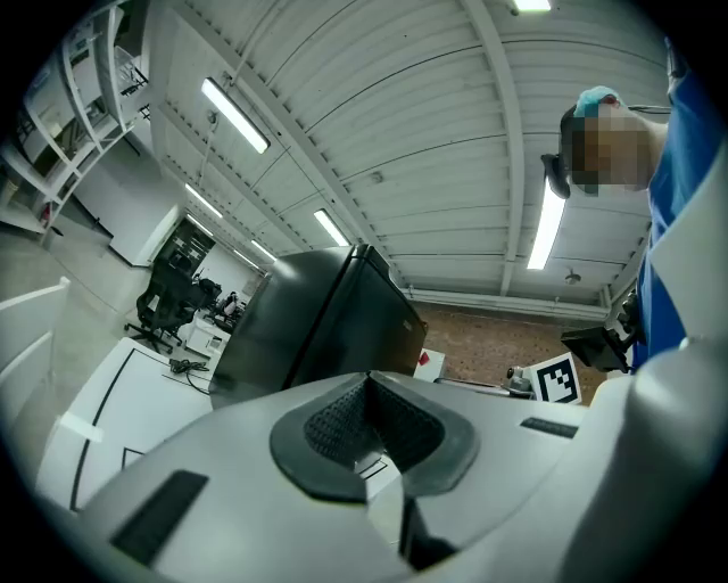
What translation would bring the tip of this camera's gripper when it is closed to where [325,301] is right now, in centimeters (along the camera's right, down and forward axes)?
(-7.2, -3.4, 15.9)

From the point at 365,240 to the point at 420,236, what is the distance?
33.28 inches

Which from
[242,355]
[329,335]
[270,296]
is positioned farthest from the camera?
[270,296]

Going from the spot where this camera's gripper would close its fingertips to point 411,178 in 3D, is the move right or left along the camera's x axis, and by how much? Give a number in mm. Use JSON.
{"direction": "right", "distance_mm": 491}

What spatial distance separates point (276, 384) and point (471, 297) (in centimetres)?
292.9

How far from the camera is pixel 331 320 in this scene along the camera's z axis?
0.247m

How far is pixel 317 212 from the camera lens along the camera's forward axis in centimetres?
218.5

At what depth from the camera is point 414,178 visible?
5.454 feet

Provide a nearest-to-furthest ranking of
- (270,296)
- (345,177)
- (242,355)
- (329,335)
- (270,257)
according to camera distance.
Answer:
1. (329,335)
2. (242,355)
3. (270,296)
4. (345,177)
5. (270,257)

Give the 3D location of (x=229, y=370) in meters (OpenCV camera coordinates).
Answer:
(-0.330, 0.198, 0.328)

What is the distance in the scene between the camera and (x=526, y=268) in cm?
186.8

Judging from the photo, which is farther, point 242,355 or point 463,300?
point 463,300

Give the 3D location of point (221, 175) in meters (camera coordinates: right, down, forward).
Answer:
(-2.753, -2.152, 2.340)

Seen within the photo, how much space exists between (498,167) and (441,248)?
4.524 feet

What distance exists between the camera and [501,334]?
2.312 m

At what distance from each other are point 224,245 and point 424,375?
609.9 centimetres

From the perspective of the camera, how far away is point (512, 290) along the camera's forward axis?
7.646 feet

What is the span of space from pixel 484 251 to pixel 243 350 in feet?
8.851

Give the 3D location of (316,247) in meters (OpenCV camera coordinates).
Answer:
(-1.158, -0.971, 3.913)

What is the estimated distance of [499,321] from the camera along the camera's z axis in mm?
2416

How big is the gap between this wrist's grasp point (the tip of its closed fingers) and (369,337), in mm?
195

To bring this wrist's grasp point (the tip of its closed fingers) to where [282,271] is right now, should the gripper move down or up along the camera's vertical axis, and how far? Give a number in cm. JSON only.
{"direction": "up", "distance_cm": 10.0}

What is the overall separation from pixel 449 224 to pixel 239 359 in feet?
7.792

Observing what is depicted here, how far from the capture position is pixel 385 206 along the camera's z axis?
2180mm

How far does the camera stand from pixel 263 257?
189.07 inches

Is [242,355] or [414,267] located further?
[414,267]

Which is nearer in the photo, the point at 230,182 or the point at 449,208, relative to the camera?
the point at 449,208
